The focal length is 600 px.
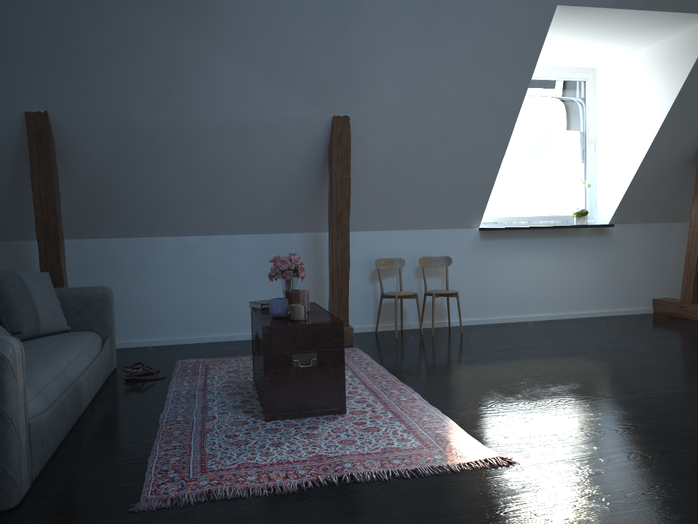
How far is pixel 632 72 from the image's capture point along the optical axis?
5.81m

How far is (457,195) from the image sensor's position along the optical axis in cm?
558

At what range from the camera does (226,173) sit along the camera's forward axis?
495cm

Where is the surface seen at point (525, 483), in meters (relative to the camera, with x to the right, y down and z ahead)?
(0.66, 0.83, 2.27)

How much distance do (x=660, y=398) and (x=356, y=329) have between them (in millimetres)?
2896

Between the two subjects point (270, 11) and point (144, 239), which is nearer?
point (270, 11)

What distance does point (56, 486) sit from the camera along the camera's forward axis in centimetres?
235

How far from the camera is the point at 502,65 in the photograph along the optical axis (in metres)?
4.74

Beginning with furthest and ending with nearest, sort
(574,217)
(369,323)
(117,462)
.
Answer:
(574,217) > (369,323) > (117,462)

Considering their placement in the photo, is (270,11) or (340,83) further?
(340,83)

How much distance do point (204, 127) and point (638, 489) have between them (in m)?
3.74

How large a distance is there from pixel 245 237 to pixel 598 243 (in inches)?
141

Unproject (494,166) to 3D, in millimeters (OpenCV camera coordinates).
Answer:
(1307, -860, 5427)

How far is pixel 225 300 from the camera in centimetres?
542

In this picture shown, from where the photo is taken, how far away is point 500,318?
6018 mm

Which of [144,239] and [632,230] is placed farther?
[632,230]

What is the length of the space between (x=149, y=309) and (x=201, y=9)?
101 inches

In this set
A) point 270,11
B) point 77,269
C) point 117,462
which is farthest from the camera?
point 77,269

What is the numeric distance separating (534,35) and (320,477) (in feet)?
12.3

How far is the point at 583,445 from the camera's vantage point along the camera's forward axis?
264 centimetres

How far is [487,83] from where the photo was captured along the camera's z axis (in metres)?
4.82

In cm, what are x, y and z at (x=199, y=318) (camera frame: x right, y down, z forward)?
(-133, 51, 537)

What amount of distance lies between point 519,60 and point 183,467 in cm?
387
